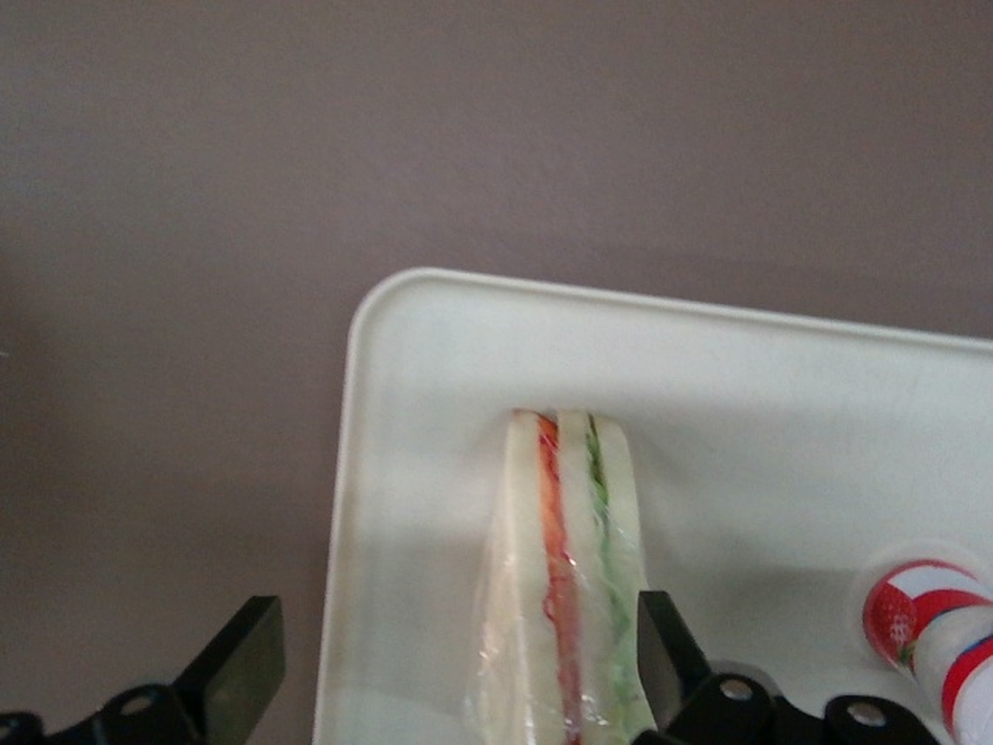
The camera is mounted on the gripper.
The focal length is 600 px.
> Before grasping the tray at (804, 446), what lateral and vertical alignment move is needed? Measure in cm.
For the TCP to aim directly at the tray, the required in-plane correction is 13.8cm to the right and 1.1cm up.
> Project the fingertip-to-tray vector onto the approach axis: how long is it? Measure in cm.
Measured along the approach axis, the fingertips are short of the tray by 8.6cm.
